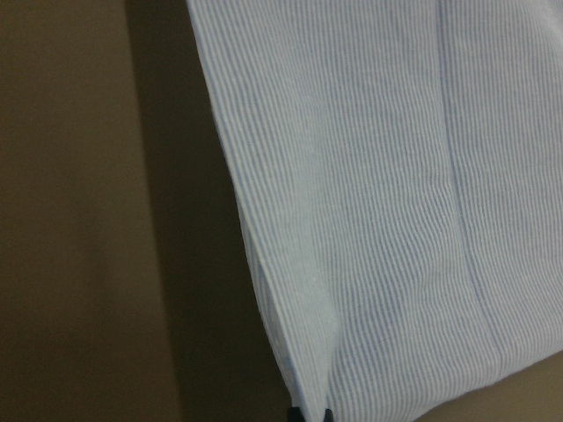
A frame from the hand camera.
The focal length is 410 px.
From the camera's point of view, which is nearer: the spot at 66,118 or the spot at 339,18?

The spot at 66,118.

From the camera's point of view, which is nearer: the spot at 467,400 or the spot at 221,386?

The spot at 221,386.

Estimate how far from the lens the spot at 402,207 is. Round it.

18cm.

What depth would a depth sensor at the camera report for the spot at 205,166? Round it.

16cm.

